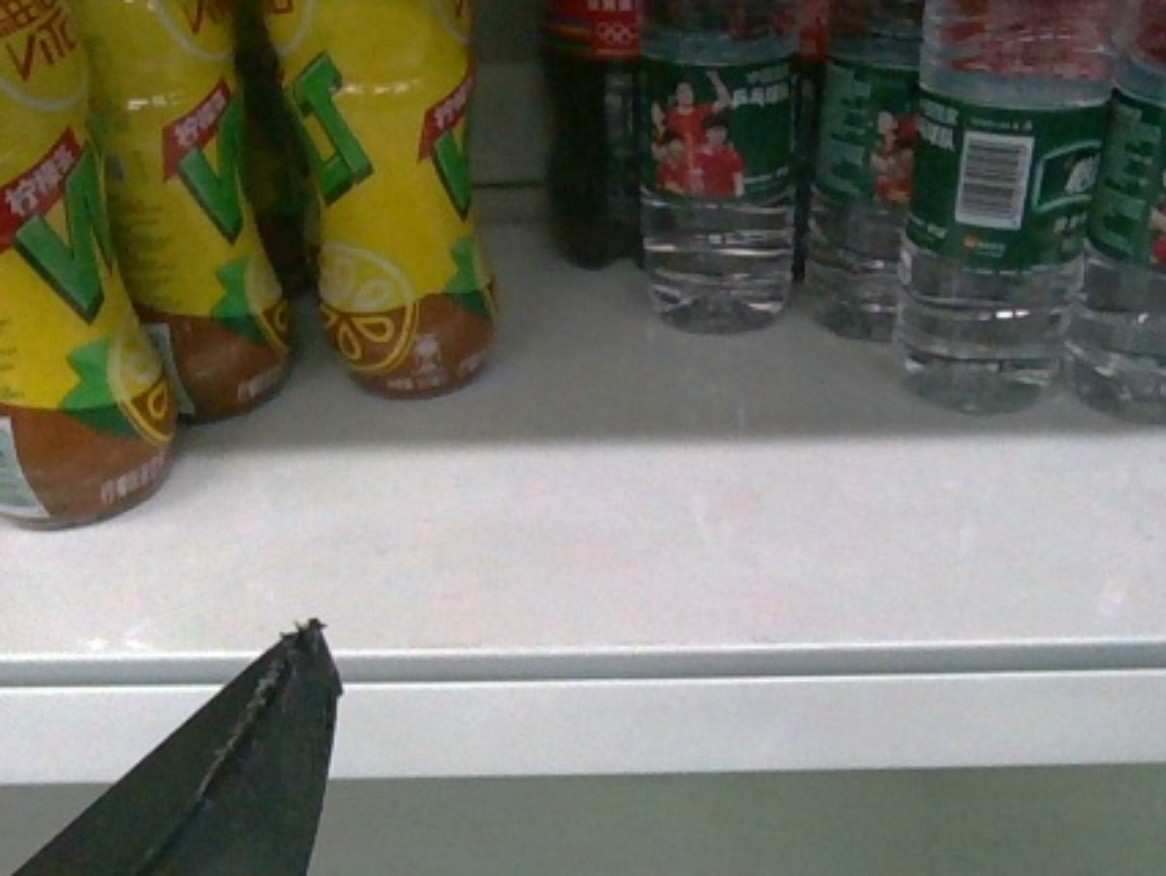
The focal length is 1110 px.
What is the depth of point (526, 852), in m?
0.54
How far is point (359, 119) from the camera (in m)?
0.36
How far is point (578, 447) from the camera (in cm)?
39.1
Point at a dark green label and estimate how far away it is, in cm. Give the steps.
Location: (1005, 176)
Opposite edges: (918, 173), (1087, 191)
Size in the image = sqrt((1087 - 918)^2 + (191 - 173)^2) = 170 px
Physical size ≈ 5.6 cm
Depth = focal length * physical size / size in the image = 1110 * 5.6 / 170 = 36.6 cm
